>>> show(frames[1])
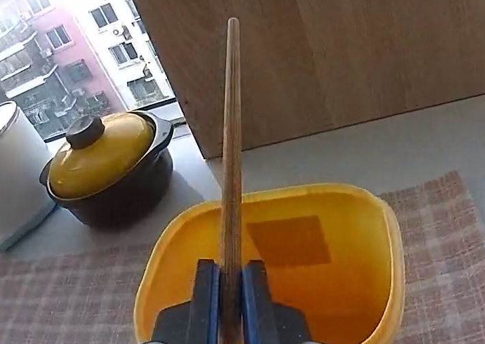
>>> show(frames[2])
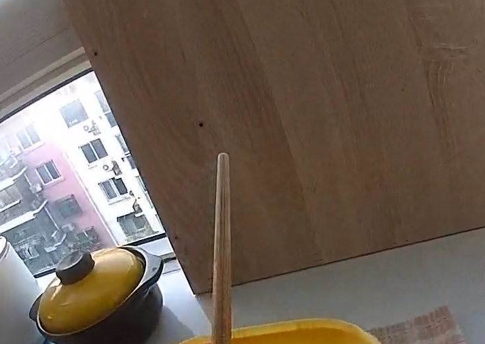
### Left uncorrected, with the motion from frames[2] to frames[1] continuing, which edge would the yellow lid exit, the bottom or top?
Top.

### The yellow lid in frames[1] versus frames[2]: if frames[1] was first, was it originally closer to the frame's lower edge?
No.

